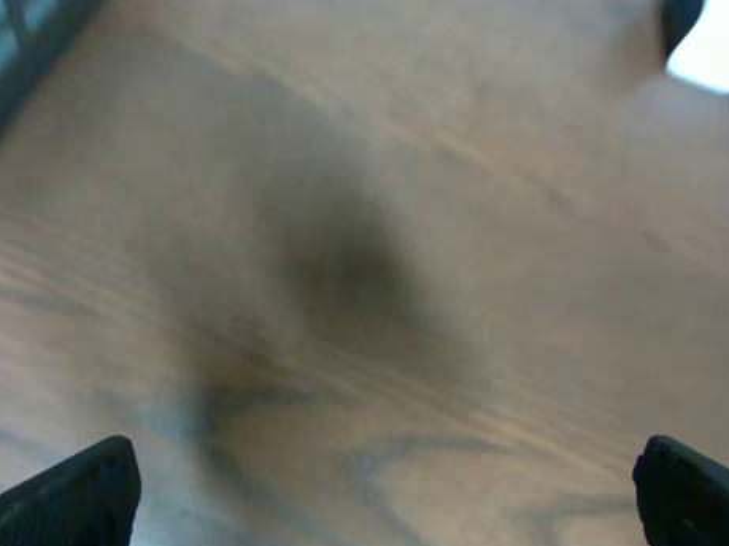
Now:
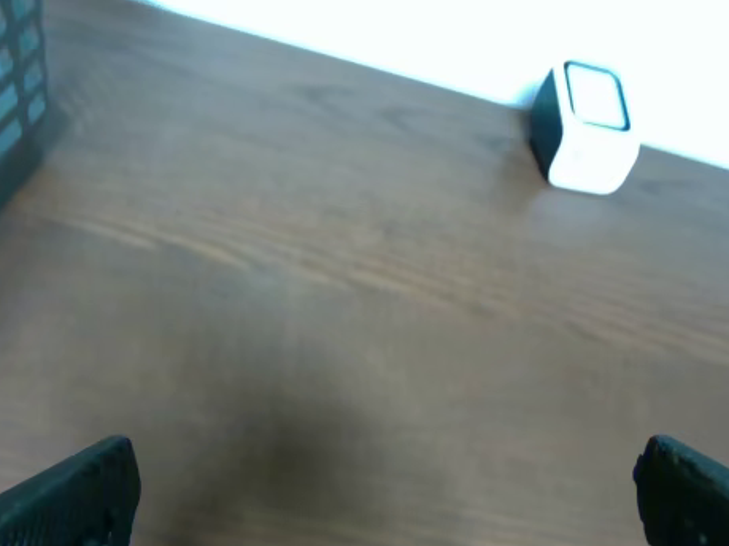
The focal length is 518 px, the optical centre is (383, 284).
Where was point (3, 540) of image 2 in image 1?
on the gripper
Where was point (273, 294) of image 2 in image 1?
[357, 143]
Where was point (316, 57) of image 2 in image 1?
out of view
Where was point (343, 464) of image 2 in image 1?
[397, 318]
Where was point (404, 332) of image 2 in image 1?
[476, 205]
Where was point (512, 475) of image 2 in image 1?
[547, 359]
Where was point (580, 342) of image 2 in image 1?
[649, 249]
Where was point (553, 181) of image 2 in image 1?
[671, 68]
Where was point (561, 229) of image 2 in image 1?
[666, 124]
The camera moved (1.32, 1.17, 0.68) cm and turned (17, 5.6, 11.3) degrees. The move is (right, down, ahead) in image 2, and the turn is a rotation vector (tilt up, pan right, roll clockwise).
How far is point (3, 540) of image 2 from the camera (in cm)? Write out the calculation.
In image 1: it moves with the camera, so can't triangulate
Depth by eye: about 6.3 cm
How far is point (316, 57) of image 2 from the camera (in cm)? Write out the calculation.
In image 1: out of view, so can't triangulate
Depth by eye: about 57.5 cm
